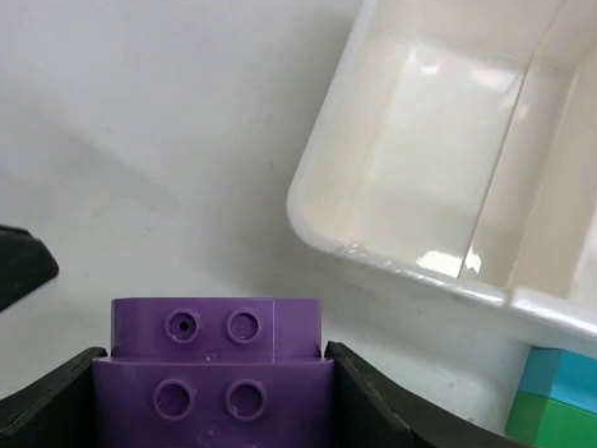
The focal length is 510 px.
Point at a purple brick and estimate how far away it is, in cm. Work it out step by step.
Pixel: (153, 328)
Edges: (112, 329), (320, 329)
Apparent span = 320 - 112 = 208 px
True span: about 5.5 cm
Depth = focal length * true span / apparent span = 510 * 5.5 / 208 = 13.5 cm
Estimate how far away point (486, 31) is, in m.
0.22
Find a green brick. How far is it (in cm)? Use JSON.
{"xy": [547, 424], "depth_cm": 18.5}
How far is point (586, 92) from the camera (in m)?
0.20
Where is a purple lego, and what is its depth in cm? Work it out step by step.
Pixel: (213, 386)
Edges: (96, 400), (332, 400)
Apparent span = 332 - 96 = 236 px
True span: about 5.6 cm
Depth = focal length * true span / apparent span = 510 * 5.6 / 236 = 12.1 cm
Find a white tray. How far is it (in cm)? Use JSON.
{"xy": [468, 166], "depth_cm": 23.0}
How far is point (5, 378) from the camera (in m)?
0.26
